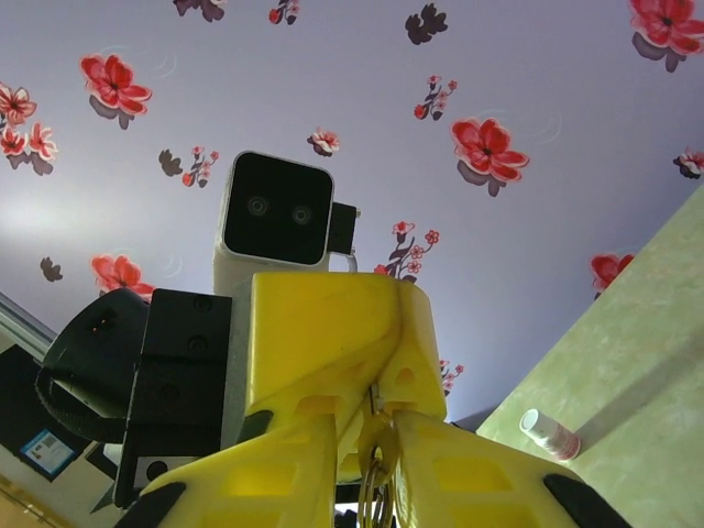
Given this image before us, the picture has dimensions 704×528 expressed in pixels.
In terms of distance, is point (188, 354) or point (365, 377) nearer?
point (365, 377)

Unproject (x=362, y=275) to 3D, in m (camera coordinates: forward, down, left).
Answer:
(0.094, 0.002, -0.002)

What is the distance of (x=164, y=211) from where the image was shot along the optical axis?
2.161ft

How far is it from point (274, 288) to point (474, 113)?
574 millimetres

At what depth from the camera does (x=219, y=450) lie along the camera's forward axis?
0.140 metres

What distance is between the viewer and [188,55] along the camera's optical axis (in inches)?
24.47

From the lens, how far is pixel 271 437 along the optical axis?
0.255 feet

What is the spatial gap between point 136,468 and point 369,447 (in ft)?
0.254

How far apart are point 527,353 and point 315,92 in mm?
493

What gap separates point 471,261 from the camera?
0.627 m

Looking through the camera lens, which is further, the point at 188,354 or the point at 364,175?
the point at 364,175

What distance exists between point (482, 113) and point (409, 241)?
0.672ft

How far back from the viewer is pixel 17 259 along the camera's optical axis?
69.3 centimetres

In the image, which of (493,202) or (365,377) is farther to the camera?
(493,202)

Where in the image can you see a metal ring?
(374, 484)

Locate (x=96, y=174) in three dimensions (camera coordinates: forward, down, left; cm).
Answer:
(65.8, -14.0, 40.2)

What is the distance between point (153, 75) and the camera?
629mm

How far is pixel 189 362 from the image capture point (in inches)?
5.59
